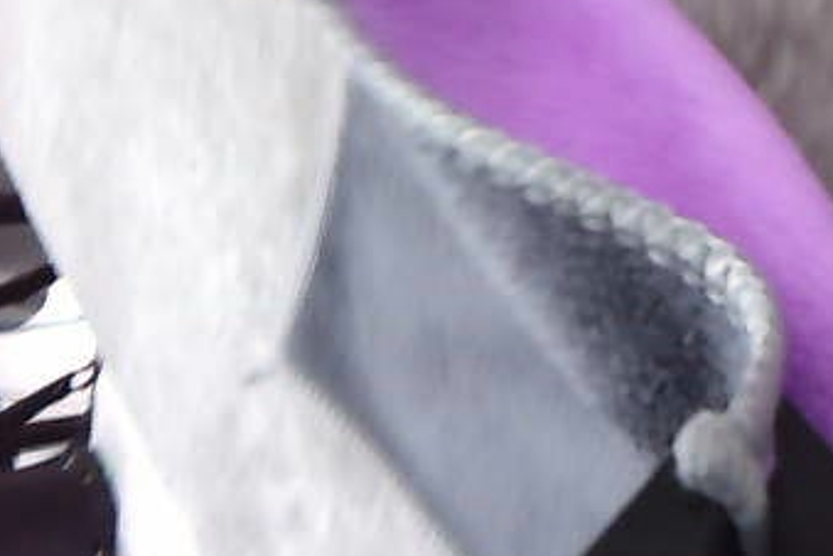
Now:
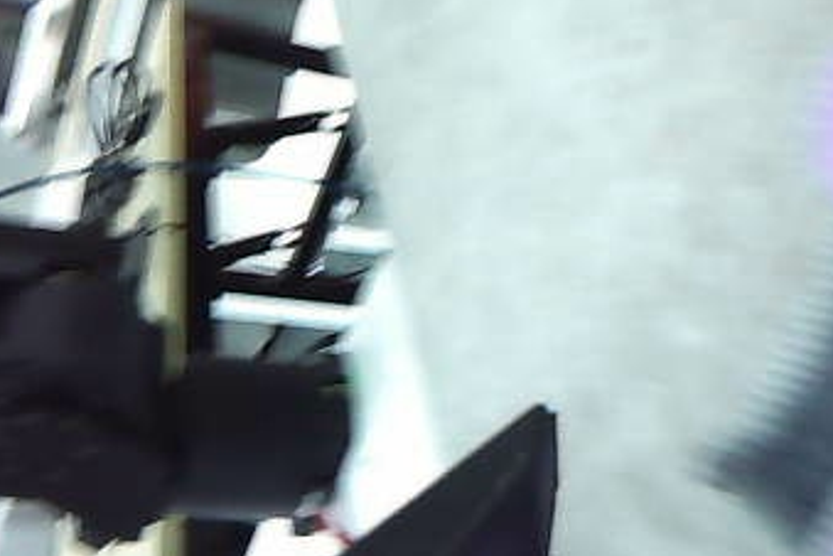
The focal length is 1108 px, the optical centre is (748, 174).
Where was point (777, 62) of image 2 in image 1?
[268, 161]
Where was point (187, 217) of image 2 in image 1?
out of view
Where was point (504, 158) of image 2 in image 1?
[154, 263]
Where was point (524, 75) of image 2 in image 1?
[152, 198]
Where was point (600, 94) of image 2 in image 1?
[194, 202]
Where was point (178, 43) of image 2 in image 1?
out of view
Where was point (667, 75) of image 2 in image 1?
[223, 181]
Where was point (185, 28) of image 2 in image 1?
out of view
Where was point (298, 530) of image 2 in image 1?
out of view
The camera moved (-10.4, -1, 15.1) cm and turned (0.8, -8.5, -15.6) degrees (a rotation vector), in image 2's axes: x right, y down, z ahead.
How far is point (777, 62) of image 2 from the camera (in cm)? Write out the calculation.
In image 1: (268, 161)
Lens distortion: small
With the camera's turn undone = (268, 161) rotated by (-0.8, 8.5, 15.6) degrees = (469, 76)
Shift in x = 469 - 777 = -308 px
Pixels from centre = 469 - 748 = -279 px
Depth = (focal length · move right - pixels from centre · move ahead) / shift = (1108 · (-10.4) - (-279) · 15.1) / (-308) = (-11523.2 - (-4212.9)) / (-308) = -7310.3 / (-308) = 23.7 cm
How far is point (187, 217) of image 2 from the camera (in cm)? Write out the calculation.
In image 1: out of view, so can't triangulate
Depth by eye ≈ 108.7 cm
